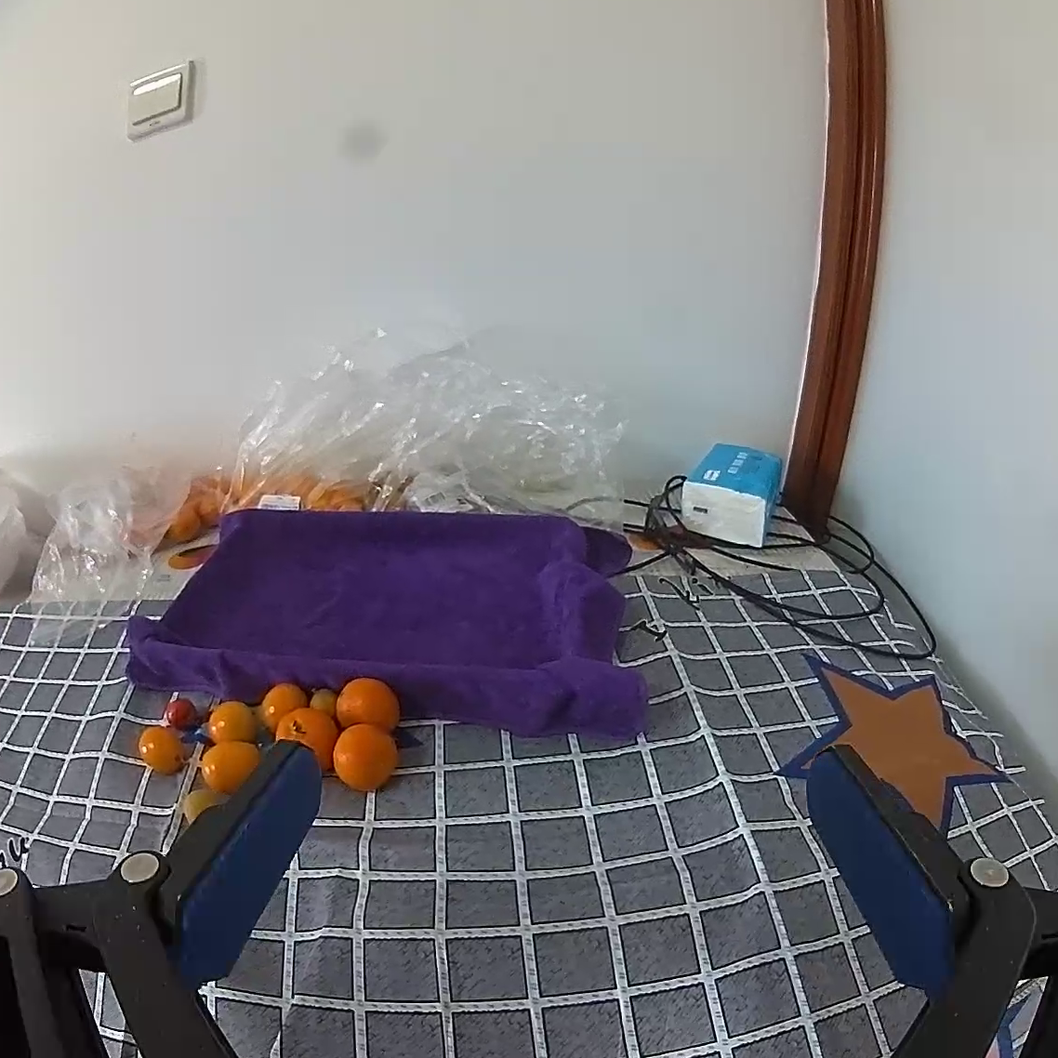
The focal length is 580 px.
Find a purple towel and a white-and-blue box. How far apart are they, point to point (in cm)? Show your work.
Purple towel: at (488, 617), depth ≈ 45.4 cm
White-and-blue box: at (731, 492), depth ≈ 55.2 cm
Difference in the image plane ≈ 25.5 cm
Depth difference = 55.2 - 45.4 = 9.8 cm
Straight-line distance = √(difference in the image plane² + depth difference²) = √(25.5² + 9.8²) = 27.3 cm
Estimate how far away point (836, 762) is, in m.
0.095
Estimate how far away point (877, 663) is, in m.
0.428
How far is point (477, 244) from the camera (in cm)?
53.8
